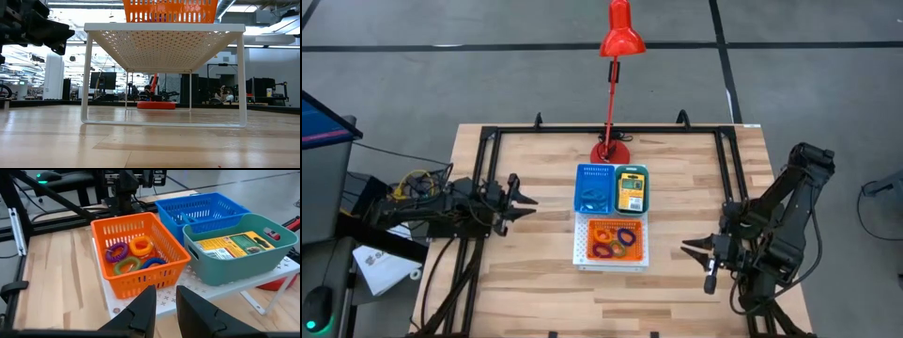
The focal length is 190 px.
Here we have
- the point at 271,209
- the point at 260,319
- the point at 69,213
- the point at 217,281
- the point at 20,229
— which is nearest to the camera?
the point at 217,281

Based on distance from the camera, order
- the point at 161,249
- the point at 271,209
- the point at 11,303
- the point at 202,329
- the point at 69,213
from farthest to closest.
1. the point at 271,209
2. the point at 69,213
3. the point at 11,303
4. the point at 161,249
5. the point at 202,329

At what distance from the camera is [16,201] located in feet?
1.885

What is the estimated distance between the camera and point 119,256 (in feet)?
1.008

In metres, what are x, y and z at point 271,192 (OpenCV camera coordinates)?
(2.083, -1.058, 3.260)

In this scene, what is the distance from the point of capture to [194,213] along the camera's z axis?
0.429 m

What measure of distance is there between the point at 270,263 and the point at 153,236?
19.1cm

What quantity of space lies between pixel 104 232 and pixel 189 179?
392.1 centimetres

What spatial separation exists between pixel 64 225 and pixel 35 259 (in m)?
0.179

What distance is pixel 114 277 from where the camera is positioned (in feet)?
0.720

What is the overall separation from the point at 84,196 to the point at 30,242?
0.967 meters

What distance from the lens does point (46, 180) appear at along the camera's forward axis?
912 millimetres

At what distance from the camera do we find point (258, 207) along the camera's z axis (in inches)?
110.23

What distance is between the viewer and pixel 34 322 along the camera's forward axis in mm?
382

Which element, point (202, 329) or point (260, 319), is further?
point (260, 319)

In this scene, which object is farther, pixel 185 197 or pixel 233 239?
pixel 185 197

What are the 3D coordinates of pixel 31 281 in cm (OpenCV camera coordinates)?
(-30.9, 7.0, 47.9)

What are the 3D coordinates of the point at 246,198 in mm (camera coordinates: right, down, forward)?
(1566, -892, 3062)

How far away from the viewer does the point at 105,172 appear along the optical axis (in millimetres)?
510

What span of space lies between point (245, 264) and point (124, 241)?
20.7 centimetres

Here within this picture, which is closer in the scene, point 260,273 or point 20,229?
point 260,273

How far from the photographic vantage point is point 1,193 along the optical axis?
0.548 meters

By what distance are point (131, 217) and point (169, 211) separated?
106 millimetres
